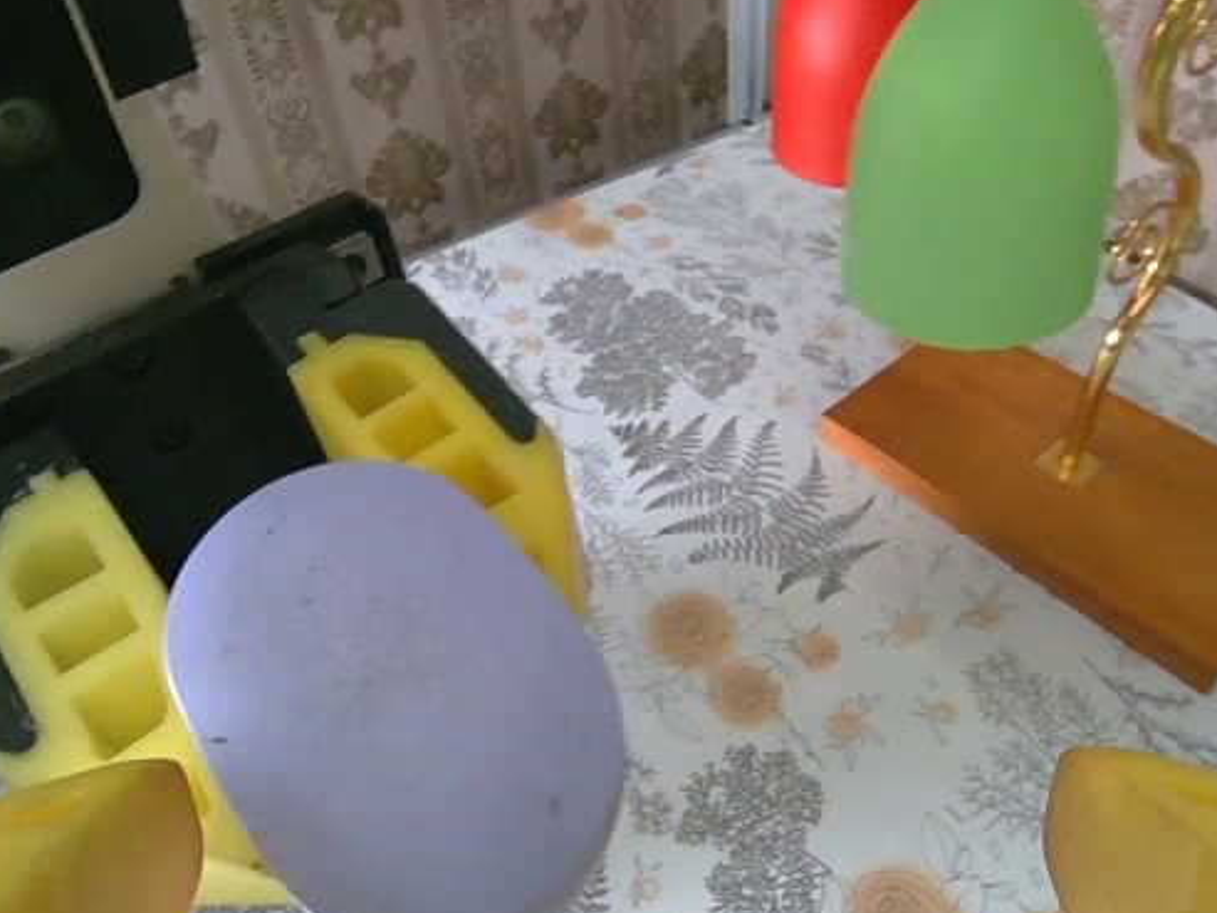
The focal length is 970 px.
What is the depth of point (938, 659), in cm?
41.8
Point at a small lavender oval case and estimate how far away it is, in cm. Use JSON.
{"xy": [397, 701], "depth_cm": 10.2}
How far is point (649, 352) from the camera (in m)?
0.581
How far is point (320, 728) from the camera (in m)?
0.101
